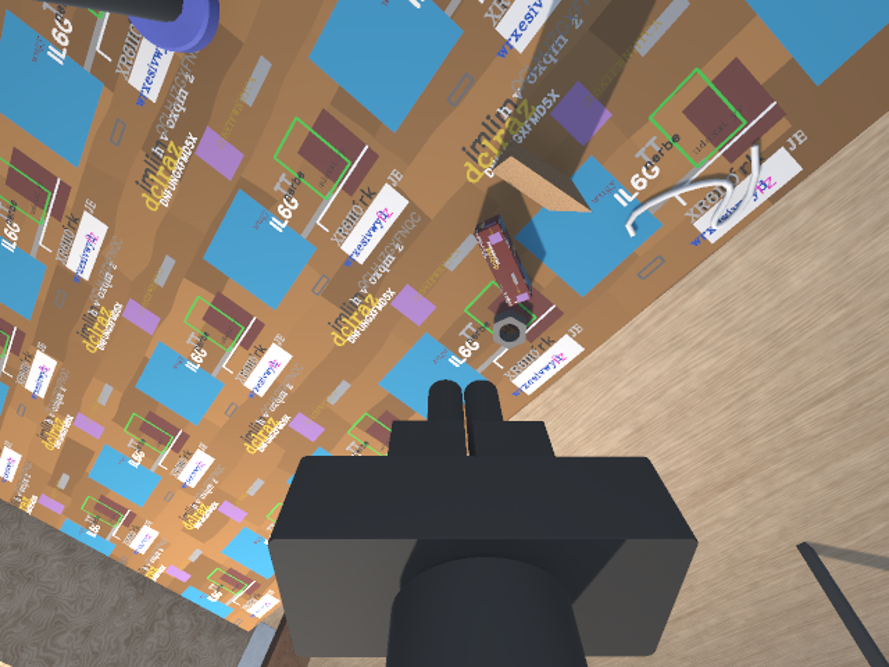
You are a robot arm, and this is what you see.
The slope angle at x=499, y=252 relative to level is 0 deg.
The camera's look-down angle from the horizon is 61 deg.
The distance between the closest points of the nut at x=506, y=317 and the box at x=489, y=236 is 20 millimeters.
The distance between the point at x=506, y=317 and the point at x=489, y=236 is 106 millimeters.
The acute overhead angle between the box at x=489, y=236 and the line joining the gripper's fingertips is 62 deg.
